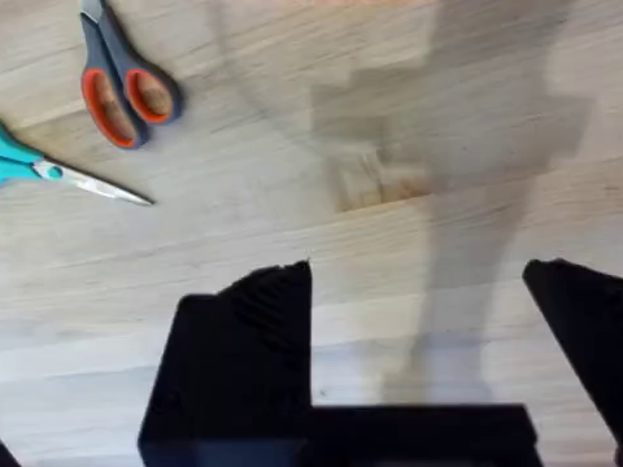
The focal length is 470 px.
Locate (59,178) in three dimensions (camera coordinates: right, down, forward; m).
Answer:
(-0.227, -0.050, 0.425)

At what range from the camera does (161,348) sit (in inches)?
20.15

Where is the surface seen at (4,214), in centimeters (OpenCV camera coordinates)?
(-30.4, -1.9, 46.7)

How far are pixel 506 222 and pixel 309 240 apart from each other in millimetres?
164

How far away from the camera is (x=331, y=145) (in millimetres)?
378

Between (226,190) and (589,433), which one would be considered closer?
(226,190)

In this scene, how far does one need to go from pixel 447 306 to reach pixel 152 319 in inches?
11.78

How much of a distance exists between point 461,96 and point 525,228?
0.120 metres

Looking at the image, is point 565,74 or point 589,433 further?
point 589,433

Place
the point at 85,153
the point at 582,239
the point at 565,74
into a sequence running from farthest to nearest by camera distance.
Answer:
the point at 85,153 → the point at 582,239 → the point at 565,74

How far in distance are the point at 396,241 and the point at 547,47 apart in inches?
7.08

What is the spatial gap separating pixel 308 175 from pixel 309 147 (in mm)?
24

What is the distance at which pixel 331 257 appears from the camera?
424mm

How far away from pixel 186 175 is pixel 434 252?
22.5 centimetres

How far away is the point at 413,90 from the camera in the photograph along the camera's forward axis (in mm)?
348

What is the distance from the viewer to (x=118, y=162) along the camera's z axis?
0.419 meters

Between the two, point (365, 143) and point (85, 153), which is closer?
point (365, 143)

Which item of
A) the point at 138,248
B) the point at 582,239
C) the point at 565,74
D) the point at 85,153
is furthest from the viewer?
the point at 138,248

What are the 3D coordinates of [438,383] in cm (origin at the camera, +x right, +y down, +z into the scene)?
(12.6, 14.9, 46.8)

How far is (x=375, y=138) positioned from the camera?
1.209 ft

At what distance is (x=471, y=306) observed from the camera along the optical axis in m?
0.421

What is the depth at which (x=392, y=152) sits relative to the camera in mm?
372

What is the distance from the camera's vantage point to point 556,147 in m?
0.349
